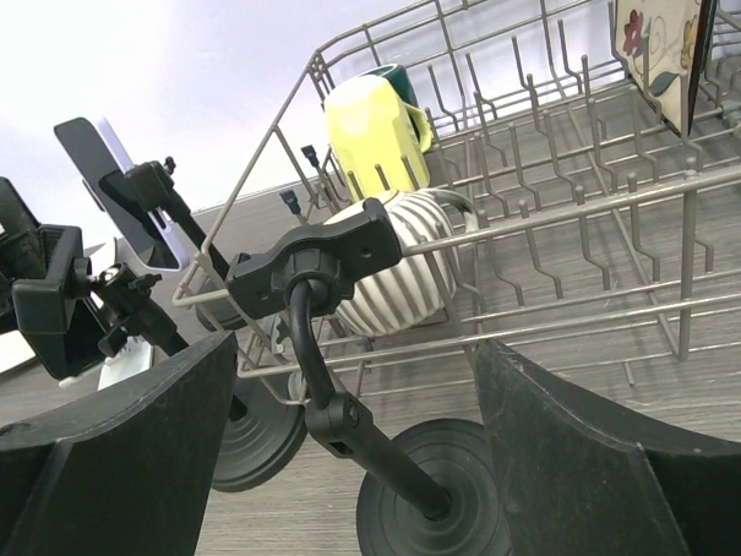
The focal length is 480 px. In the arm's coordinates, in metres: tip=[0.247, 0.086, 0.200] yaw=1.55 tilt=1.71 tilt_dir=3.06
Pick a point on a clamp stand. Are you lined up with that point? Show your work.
Clamp stand: at (431, 527)
Where the gripper would land if lowered straight down: (486, 550)
Offset right in the picture ~ -0.027 m
Offset up in the picture ~ 0.016 m
Picture right, in the arm's axes = (cos(yaw), sin(yaw)) = (cos(1.55), sin(1.55)) = (0.021, 1.000)
Picture up, in the arm's axes = (-sin(yaw), cos(yaw)) = (-1.000, 0.021)
Move = offset right * picture right + offset up * picture up = -0.027 * (0.021, 1.000) + 0.016 * (-1.000, 0.021) = (-0.017, -0.027) m
New position = tip + move = (0.247, 0.086) + (-0.017, -0.027) = (0.230, 0.059) m
Distance to move = sqrt((-0.017)**2 + (-0.027)**2) = 0.032 m
Lined up (within 0.02 m)? 0.032 >= 0.02, so no
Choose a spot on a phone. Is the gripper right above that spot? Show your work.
Phone: at (92, 143)
Where the gripper would land if lowered straight down: (486, 550)
Offset right in the picture ~ -0.215 m
Offset up in the picture ~ 0.263 m
Picture right, in the arm's axes = (cos(yaw), sin(yaw)) = (cos(1.55), sin(1.55)) = (0.021, 1.000)
Picture up, in the arm's axes = (-sin(yaw), cos(yaw)) = (-1.000, 0.021)
Move = offset right * picture right + offset up * picture up = -0.215 * (0.021, 1.000) + 0.263 * (-1.000, 0.021) = (-0.268, -0.209) m
New position = tip + move = (0.247, 0.086) + (-0.268, -0.209) = (-0.021, -0.123) m
Distance to move = sqrt((-0.268)**2 + (-0.209)**2) = 0.340 m
Lined up (within 0.02 m)? 0.340 >= 0.02, so no
